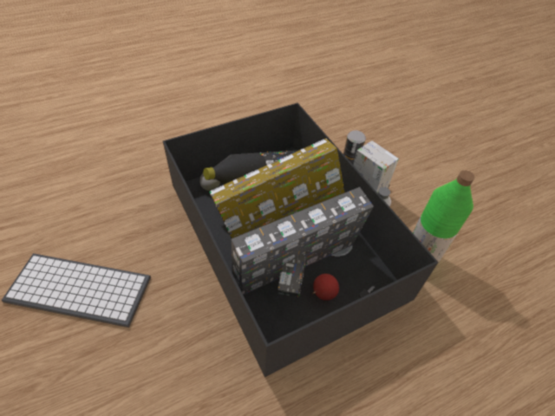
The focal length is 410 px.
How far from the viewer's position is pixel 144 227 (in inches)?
42.50

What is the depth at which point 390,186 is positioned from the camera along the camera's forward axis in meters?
1.21

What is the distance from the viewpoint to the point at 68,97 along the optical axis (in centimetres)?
141.8

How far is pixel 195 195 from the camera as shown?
1155 millimetres

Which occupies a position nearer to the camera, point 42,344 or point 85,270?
point 42,344

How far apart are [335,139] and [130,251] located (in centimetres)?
72.4

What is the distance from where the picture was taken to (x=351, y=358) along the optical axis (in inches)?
34.76

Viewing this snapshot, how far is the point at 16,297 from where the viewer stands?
919 mm

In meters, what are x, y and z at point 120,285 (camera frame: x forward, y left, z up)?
(0.950, 0.367, -0.181)

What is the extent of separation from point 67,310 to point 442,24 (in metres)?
1.91

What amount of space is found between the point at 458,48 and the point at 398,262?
4.044 ft

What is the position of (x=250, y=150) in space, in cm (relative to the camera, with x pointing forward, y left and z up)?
(122.0, 8.2, 17.2)

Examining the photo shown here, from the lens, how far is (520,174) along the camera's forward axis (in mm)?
1272

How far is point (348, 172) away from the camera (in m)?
1.05

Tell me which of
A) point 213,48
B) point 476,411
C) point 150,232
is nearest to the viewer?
point 476,411

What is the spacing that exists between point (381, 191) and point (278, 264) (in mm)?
349

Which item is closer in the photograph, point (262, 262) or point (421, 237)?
point (262, 262)

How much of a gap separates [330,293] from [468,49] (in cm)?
139.1

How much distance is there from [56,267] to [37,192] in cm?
28.4

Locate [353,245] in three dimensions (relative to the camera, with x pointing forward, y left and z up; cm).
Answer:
(106.8, -19.9, -9.9)

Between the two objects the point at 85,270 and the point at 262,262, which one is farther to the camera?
the point at 85,270

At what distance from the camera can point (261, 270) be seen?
0.87m

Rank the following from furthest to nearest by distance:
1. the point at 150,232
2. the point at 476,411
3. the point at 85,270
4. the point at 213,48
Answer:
the point at 213,48
the point at 150,232
the point at 85,270
the point at 476,411
